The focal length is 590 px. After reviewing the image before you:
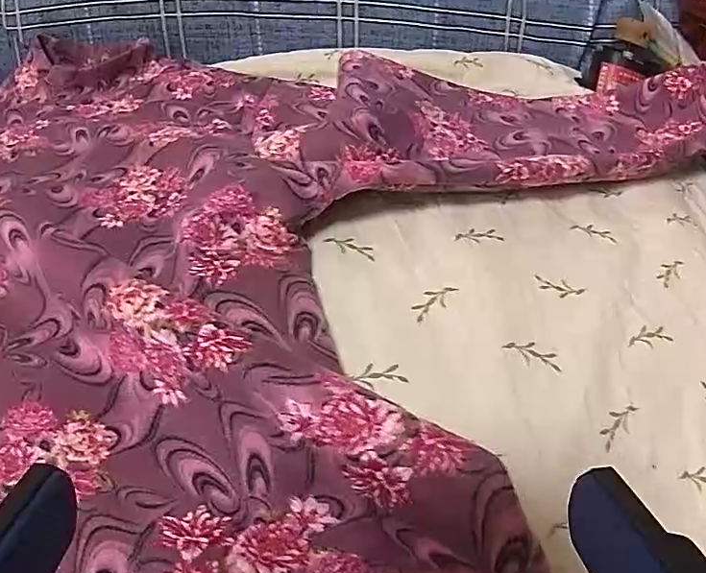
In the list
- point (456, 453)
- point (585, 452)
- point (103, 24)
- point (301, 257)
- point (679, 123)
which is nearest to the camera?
point (456, 453)

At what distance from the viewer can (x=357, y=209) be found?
0.967 ft

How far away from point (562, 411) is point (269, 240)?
146 mm

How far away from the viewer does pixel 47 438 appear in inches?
7.97

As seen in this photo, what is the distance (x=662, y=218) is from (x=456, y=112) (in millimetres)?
139

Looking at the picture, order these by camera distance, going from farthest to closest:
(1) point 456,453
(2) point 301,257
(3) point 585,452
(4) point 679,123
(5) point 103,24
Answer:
(5) point 103,24 → (4) point 679,123 → (2) point 301,257 → (3) point 585,452 → (1) point 456,453

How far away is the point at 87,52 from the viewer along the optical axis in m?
0.443

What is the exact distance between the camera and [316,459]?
0.176 meters

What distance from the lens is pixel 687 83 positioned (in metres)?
0.349

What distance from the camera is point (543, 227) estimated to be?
29.6 centimetres

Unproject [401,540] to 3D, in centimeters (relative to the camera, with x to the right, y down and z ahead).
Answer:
(1.6, 7.7, 16.8)

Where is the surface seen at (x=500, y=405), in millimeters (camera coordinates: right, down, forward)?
(58, 46, 221)

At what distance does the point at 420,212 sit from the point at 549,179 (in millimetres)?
76

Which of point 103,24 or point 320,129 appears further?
point 103,24

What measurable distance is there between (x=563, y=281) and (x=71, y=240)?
240 mm

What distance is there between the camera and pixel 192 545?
0.586 ft

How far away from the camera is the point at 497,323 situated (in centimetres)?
25.0

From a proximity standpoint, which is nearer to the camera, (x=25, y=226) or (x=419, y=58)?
(x=25, y=226)

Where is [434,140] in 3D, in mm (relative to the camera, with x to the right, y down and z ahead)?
(46, -81, 322)

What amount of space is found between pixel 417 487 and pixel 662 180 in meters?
0.274

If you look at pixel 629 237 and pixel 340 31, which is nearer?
pixel 629 237

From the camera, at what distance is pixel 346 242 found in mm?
277

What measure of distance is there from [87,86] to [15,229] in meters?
0.178
